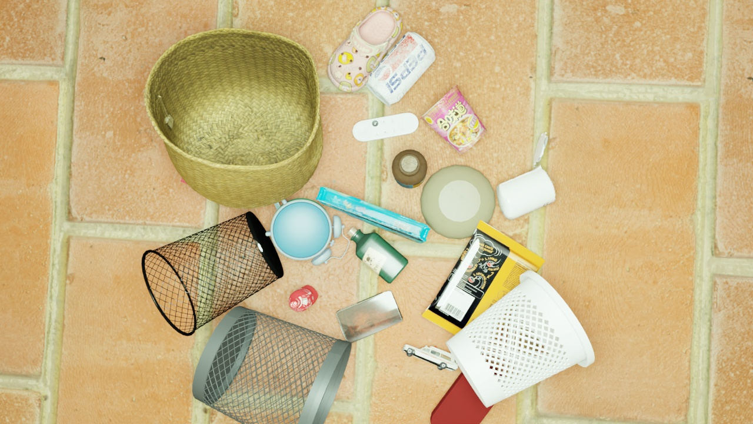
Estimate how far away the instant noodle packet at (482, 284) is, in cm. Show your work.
Edges: (512, 239), (454, 334)
Actual size ~ 22.0 cm
Apparent size = sqrt((512 - 454)**2 + (334 - 239)**2) = 111 px
Focal length ~ 540 px
Depth = focal length * actual size / apparent size = 540 * 22.0 / 111 = 107.0 cm
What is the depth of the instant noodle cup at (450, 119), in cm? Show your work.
Edges: (438, 101), (476, 143)
Actual size ~ 11.1 cm
Apparent size = sqrt((476 - 438)**2 + (143 - 101)**2) = 57 px
Depth = focal length * actual size / apparent size = 540 * 11.1 / 57 = 105.2 cm
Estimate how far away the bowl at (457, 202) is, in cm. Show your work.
Edges: (420, 202), (495, 202)
Actual size ~ 15.0 cm
Apparent size = 495 - 420 = 75 px
Depth = focal length * actual size / apparent size = 540 * 15.0 / 75 = 108.0 cm
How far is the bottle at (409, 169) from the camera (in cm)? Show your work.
Edges: (410, 149), (410, 188)
Actual size ~ 7.4 cm
Apparent size = 188 - 149 = 39 px
Depth = focal length * actual size / apparent size = 540 * 7.4 / 39 = 102.5 cm
